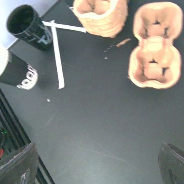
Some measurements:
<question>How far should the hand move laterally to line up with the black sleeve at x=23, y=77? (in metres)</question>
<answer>Maybe 0.18 metres left.</answer>
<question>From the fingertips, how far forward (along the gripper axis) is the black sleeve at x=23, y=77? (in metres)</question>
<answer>0.30 metres along the approach axis.</answer>
